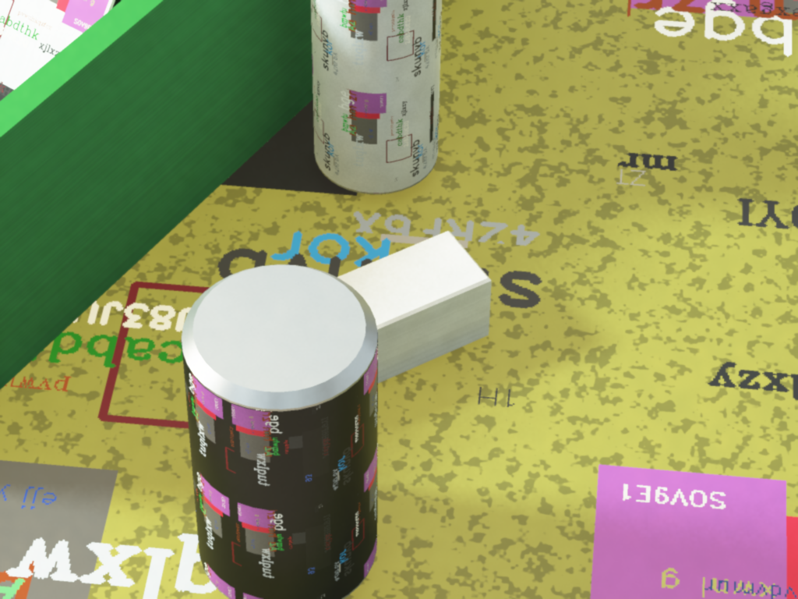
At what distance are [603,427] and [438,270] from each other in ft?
0.293

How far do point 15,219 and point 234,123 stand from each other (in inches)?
5.58

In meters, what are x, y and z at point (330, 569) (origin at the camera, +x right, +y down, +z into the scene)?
(-0.025, 0.096, 0.863)

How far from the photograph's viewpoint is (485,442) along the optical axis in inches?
36.92

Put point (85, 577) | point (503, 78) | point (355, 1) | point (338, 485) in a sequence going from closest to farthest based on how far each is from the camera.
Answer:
point (338, 485)
point (85, 577)
point (355, 1)
point (503, 78)

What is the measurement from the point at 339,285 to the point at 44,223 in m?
0.157

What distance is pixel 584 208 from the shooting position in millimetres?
1027

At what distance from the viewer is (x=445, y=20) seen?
111.0cm

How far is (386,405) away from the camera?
950mm

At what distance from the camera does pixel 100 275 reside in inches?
38.67

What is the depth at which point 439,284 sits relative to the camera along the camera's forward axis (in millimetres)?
949

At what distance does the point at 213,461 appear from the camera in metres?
0.827

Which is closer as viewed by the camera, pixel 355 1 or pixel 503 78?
pixel 355 1

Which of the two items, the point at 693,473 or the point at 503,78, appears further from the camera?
the point at 503,78

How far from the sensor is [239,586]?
2.854ft

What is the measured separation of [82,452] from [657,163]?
285mm

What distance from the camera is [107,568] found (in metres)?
0.895

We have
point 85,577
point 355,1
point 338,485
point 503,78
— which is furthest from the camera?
point 503,78

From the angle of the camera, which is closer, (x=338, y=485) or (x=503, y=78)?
(x=338, y=485)

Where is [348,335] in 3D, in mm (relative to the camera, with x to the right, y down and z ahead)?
(-17, 12, 810)

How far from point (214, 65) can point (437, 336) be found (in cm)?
14.5

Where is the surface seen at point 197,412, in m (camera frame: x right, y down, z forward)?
(-0.068, 0.038, 0.817)

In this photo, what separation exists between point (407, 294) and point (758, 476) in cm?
15.2
